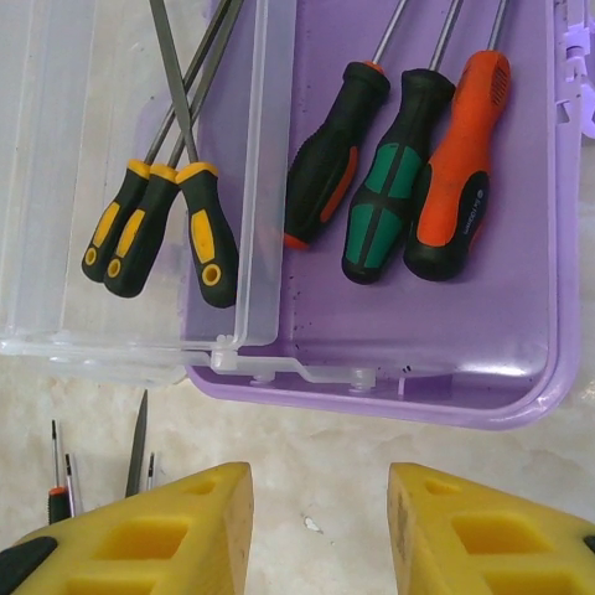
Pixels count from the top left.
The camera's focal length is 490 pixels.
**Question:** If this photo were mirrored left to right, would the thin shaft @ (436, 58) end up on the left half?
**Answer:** yes

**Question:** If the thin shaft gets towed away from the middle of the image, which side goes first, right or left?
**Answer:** right

